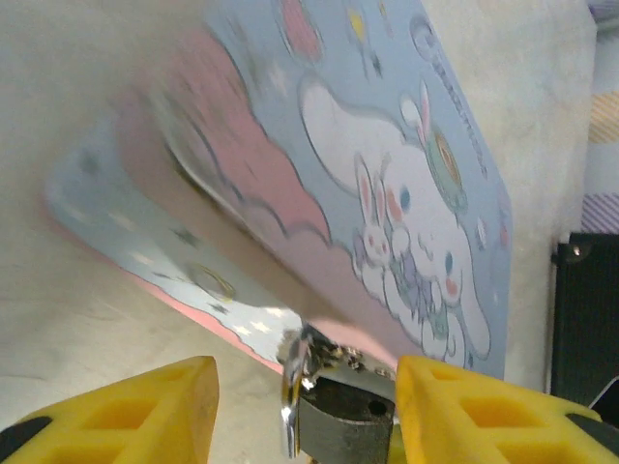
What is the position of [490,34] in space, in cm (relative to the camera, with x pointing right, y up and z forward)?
(17.7, 18.8, 35.6)

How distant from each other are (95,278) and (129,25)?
0.320 feet

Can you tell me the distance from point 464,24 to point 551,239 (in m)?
0.320

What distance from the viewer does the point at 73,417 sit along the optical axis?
6.4cm

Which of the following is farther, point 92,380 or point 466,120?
point 466,120

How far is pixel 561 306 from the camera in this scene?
0.475 m

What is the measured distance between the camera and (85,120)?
0.136 metres

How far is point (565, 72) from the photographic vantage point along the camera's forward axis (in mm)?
515

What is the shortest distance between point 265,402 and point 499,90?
0.359 meters

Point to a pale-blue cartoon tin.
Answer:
(387, 164)

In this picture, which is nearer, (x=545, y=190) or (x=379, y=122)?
(x=379, y=122)

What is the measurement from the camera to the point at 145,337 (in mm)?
153

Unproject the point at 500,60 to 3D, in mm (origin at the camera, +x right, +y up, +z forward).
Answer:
(194, 171, 371)

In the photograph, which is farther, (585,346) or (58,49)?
(585,346)

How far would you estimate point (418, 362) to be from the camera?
80mm

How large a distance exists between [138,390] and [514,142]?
0.435 meters

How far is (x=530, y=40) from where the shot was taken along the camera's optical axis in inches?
16.69

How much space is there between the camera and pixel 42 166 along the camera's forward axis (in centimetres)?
12.8
